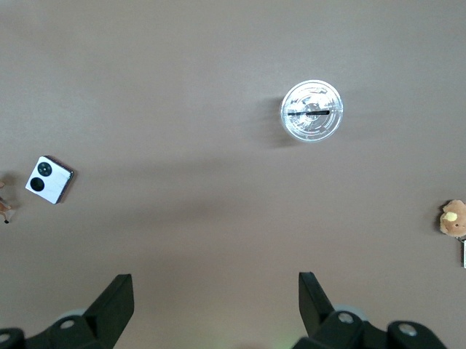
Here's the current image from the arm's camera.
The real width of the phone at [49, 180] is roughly 7.8 cm.
